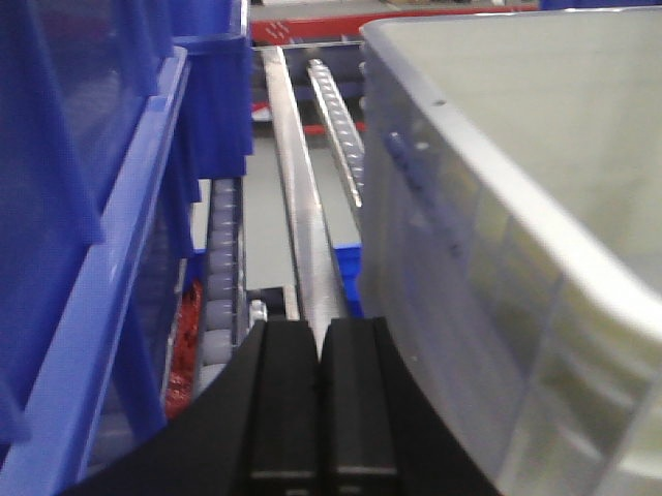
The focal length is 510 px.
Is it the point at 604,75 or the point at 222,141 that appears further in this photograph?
the point at 222,141

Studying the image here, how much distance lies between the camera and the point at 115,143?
299mm

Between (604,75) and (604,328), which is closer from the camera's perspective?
(604,328)

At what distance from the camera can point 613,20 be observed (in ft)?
1.16

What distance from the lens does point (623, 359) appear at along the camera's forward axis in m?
0.12

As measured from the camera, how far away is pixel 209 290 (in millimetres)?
477

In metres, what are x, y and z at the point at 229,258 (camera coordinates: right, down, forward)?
(-0.093, 0.034, 0.522)

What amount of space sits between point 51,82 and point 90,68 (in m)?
0.09

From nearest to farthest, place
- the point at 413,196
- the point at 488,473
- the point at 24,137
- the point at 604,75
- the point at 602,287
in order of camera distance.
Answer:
1. the point at 602,287
2. the point at 24,137
3. the point at 488,473
4. the point at 413,196
5. the point at 604,75

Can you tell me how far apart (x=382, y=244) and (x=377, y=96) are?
0.11 meters

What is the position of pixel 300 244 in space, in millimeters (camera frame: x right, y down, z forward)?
(-19, 18, 483)

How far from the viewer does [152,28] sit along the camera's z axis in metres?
0.43

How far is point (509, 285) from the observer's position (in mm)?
172

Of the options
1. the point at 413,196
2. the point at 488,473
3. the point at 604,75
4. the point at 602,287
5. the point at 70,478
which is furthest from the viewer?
the point at 604,75

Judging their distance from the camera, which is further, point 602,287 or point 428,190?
point 428,190

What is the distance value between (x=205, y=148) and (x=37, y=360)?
45.1 cm

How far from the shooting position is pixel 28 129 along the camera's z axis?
186 mm

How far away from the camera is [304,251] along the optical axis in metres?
0.47

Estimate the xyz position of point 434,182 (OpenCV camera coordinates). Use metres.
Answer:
(0.051, -0.019, 0.229)

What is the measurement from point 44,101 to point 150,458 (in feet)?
0.54

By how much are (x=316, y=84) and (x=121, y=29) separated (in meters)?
0.69

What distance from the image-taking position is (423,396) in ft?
0.29
